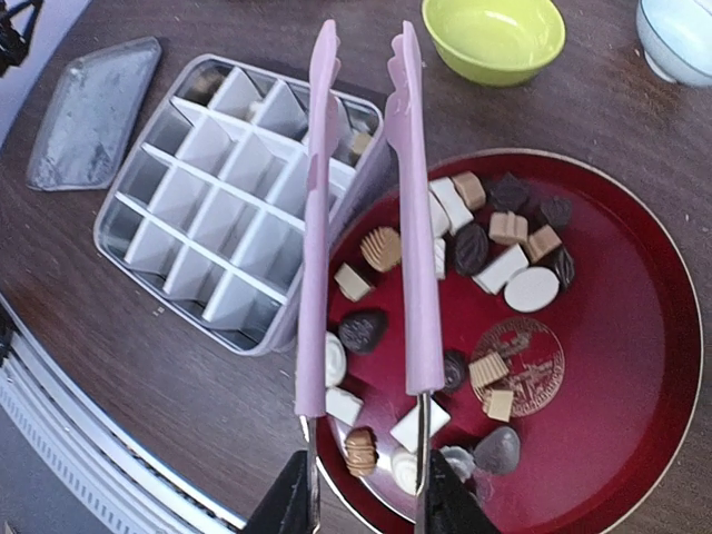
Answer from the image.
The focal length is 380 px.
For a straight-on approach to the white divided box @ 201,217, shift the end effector 112 millimeters left and 19 millimeters up.
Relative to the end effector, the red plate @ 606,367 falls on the right.
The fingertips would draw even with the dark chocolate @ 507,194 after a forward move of 182 millimeters.
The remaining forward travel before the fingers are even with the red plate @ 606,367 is 119 millimeters.
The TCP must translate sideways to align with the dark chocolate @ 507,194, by 99 millimeters right.
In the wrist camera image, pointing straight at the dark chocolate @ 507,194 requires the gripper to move up.
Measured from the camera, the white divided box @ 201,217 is 242 millimeters away.
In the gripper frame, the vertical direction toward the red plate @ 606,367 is down.
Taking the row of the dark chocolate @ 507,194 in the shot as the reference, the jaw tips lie below it.
